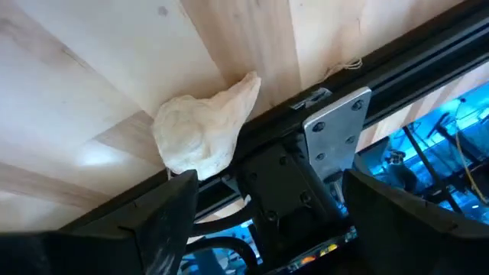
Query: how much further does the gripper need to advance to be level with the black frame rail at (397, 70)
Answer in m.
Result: I'd say 0.072 meters.
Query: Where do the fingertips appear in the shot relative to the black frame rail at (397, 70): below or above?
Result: The fingertips appear below the black frame rail at (397, 70) in the shot.
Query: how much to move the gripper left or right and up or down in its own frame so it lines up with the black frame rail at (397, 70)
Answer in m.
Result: Go 0.088 meters to the right and 0.040 meters up.
